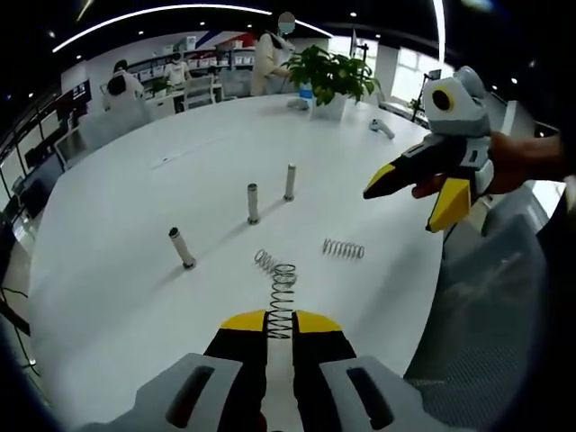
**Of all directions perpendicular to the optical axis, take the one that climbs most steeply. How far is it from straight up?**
43 degrees.

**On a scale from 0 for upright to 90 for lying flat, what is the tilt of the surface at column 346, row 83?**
23 degrees.

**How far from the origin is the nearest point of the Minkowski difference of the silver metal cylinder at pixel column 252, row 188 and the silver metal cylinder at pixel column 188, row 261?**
8.8 cm.

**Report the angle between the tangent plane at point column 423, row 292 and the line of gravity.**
90 degrees.

